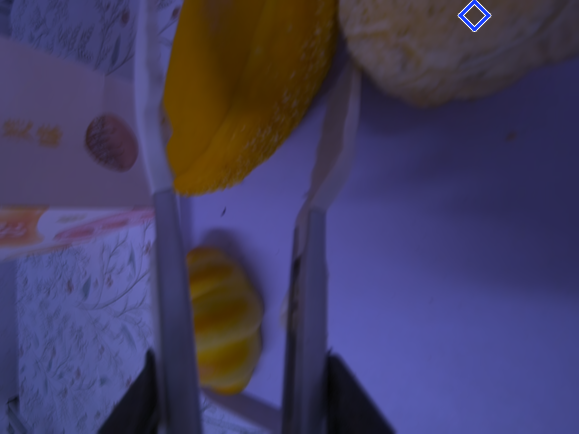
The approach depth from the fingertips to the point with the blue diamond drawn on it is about 2 inches.
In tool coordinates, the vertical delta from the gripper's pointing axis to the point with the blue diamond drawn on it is 4 inches up.
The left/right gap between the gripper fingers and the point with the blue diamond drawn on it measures 3 inches to the right.
